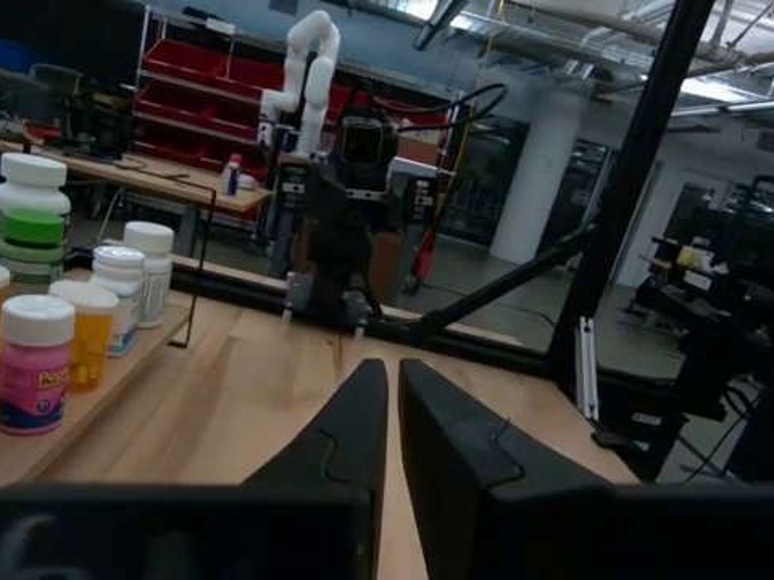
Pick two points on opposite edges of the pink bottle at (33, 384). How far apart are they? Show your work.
Actual span ≈ 8.4 cm
Opposite edges: (30, 433), (39, 295)
Span in pixels = sqrt((39 - 30)^2 + (433 - 295)^2) = 138 px
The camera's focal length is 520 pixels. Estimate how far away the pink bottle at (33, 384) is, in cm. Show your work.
Depth = focal length * actual span / span in pixels = 520 * 8.4 / 138 = 31.7 cm
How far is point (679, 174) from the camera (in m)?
4.558
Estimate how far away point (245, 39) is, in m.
3.558
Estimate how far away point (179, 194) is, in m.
1.835
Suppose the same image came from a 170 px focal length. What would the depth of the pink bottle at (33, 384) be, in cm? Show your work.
Depth = focal length * actual span / span in pixels = 170 * 8.4 / 138 = 10.3 cm
